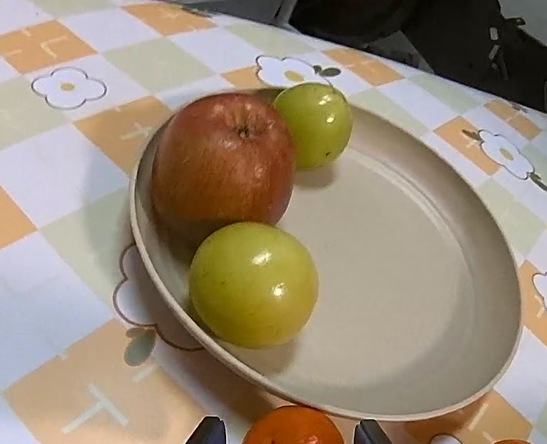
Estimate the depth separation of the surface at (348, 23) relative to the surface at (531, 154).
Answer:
909 mm
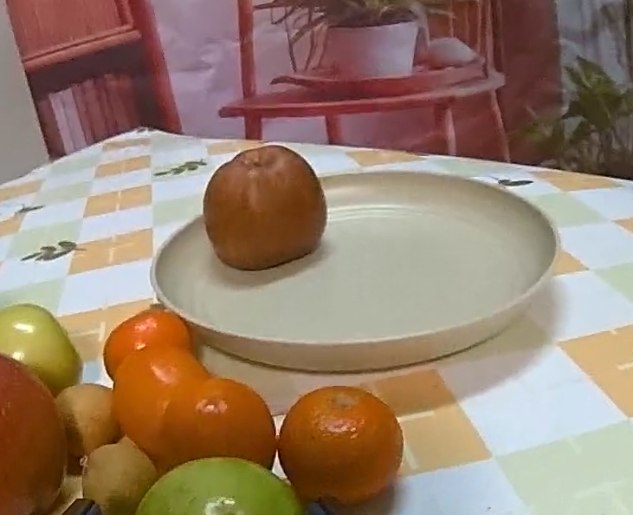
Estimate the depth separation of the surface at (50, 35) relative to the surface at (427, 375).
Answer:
623 mm
